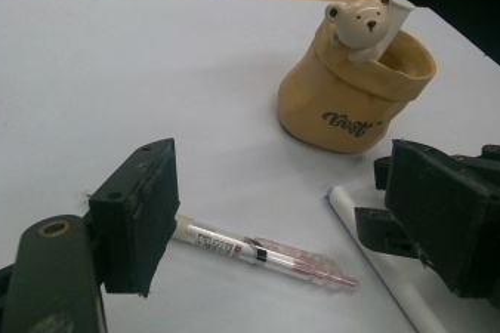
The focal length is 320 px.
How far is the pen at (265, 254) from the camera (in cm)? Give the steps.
Actual size ≈ 1.4 cm
Edges: (262, 265), (270, 240)
Apparent size = sqrt((270 - 262)^2 + (265 - 240)^2) = 26 px
Depth = focal length * actual size / apparent size = 320 * 1.4 / 26 = 17.2 cm
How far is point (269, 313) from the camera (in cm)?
15.6
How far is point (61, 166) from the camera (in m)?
0.170
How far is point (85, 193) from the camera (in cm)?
16.5
